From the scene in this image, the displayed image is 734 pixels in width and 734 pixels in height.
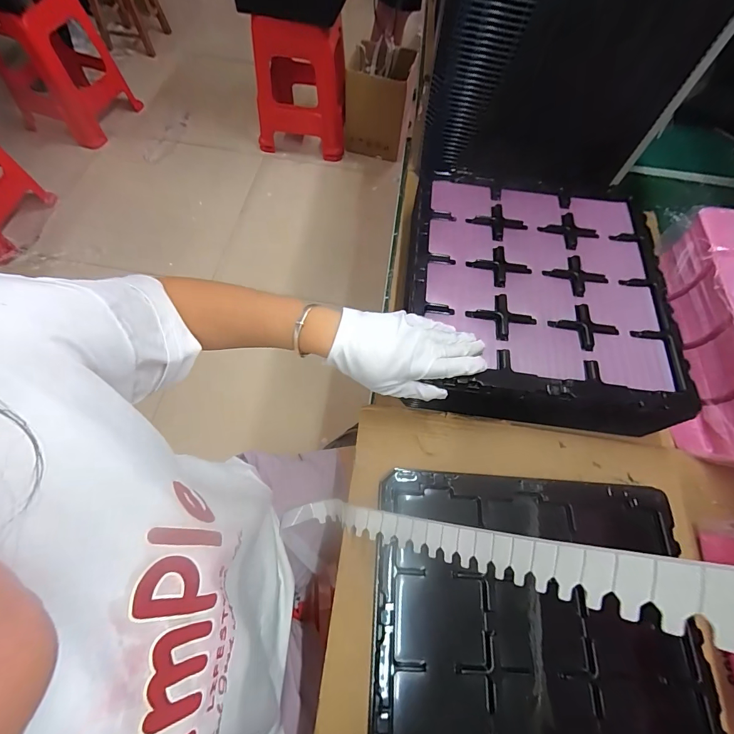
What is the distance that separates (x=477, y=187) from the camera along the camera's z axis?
1.802ft

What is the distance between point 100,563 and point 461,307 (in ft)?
1.38

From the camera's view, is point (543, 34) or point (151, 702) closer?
point (151, 702)

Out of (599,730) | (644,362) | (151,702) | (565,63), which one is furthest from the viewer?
(565,63)

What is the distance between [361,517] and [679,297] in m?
0.53

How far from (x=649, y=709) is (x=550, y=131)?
2.372 feet

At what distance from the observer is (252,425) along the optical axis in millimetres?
1214

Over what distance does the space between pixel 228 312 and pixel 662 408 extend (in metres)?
0.49

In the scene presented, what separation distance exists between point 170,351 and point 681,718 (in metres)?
0.61

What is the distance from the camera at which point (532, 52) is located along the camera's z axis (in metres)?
0.48

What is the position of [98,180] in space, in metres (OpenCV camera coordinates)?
(-1.200, -0.836, 1.650)

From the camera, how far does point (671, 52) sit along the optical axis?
1.512ft

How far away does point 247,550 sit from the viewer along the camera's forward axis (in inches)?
15.07

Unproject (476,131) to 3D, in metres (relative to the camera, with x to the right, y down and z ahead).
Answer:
(0.175, -0.375, 0.588)

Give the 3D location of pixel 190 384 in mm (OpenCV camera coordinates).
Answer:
(-577, 56, 1204)

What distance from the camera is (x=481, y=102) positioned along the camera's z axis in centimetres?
55.0

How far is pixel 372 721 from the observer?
33.3cm

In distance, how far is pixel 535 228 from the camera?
522 mm

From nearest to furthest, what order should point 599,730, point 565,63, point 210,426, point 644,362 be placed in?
point 599,730, point 644,362, point 565,63, point 210,426

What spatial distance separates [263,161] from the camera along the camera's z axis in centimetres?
158.2

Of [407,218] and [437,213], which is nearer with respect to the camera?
[437,213]

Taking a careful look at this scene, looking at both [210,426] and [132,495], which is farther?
[210,426]

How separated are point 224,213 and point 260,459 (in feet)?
5.19
